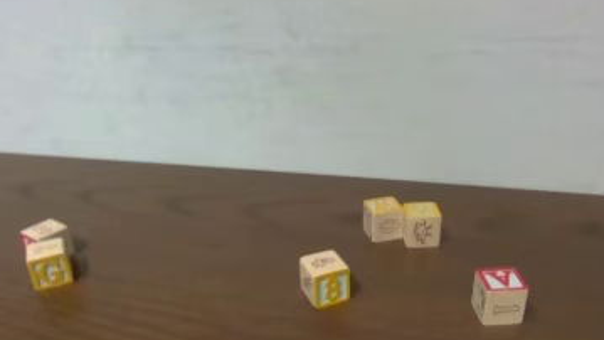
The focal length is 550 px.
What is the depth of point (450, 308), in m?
0.406
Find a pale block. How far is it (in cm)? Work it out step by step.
Pixel: (384, 216)
Opposite edges: (384, 197), (384, 241)
Size in the image = 241 - 197 = 44 px
True size ≈ 3.9 cm
Distance = focal length * true size / size in the image = 550 * 3.9 / 44 = 48.8 cm
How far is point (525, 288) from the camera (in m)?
0.371
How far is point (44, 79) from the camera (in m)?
0.677
